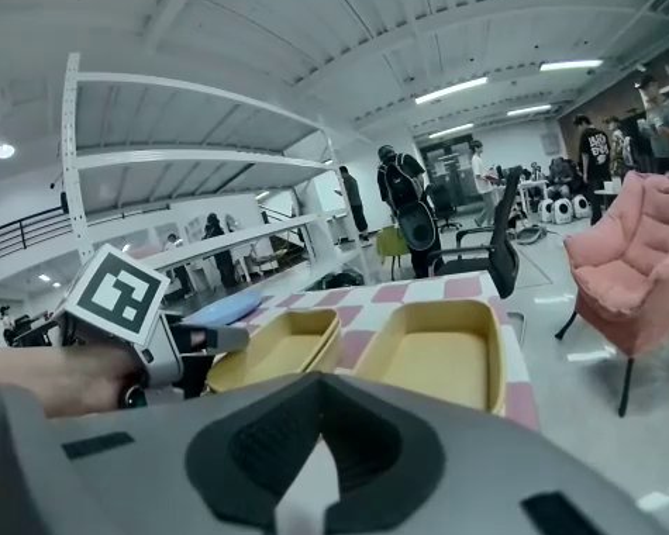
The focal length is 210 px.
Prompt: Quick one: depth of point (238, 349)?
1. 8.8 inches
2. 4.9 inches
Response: 1

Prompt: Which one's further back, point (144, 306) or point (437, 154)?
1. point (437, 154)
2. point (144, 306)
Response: 1

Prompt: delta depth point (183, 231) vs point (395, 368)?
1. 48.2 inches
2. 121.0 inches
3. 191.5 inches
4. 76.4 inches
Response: 3

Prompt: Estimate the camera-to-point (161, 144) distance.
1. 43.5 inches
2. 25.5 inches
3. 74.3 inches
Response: 1

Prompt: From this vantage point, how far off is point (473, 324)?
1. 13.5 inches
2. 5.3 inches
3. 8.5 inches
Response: 3

